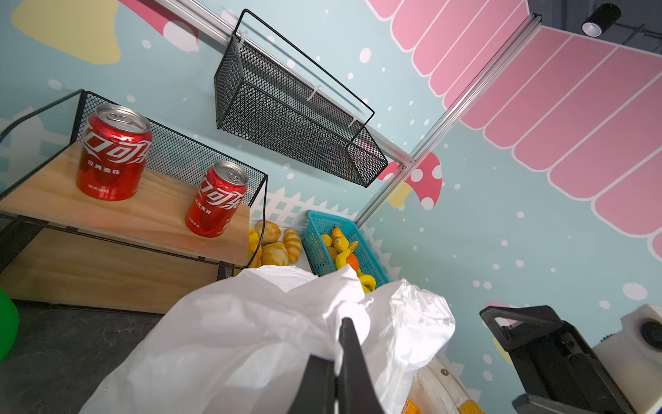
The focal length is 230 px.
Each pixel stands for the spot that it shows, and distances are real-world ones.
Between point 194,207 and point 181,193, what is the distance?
0.286ft

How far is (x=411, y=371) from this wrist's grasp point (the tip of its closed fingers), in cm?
6.6

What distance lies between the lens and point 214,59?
0.433 metres

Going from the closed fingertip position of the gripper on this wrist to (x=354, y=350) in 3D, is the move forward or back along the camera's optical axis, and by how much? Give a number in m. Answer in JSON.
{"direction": "back", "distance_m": 0.020}

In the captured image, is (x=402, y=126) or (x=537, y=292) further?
(x=402, y=126)

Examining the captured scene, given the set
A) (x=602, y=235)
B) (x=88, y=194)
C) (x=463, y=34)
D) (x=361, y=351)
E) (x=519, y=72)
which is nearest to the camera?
(x=361, y=351)

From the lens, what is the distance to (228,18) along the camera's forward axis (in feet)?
1.324

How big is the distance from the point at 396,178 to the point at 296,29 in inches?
22.73

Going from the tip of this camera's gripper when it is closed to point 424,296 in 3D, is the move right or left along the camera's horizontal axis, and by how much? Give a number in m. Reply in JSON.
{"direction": "right", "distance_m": 0.074}

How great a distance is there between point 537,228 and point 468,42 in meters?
0.509

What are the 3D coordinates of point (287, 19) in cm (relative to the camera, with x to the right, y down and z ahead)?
(-9.2, -32.5, 44.5)

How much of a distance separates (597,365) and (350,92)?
55.2 centimetres

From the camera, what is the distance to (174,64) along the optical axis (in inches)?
16.25

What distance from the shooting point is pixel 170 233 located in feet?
1.167

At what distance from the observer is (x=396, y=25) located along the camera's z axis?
1.780ft

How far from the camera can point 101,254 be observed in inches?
16.26

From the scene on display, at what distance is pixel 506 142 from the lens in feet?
2.221

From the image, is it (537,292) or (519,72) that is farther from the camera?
(519,72)

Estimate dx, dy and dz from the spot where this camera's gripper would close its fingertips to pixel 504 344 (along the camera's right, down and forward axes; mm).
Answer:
(184, 95, 155)

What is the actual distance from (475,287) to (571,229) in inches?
10.13

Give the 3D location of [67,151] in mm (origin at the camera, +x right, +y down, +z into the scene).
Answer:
(-397, -66, 342)

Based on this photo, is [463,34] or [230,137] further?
[463,34]

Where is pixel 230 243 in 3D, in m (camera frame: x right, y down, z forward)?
(-0.186, 0.072, 0.413)

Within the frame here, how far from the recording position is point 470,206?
70.8 centimetres

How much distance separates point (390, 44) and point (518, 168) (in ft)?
1.544

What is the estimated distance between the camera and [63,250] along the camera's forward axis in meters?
0.384

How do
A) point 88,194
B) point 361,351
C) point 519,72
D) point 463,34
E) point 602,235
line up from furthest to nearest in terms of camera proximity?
point 519,72
point 463,34
point 602,235
point 88,194
point 361,351
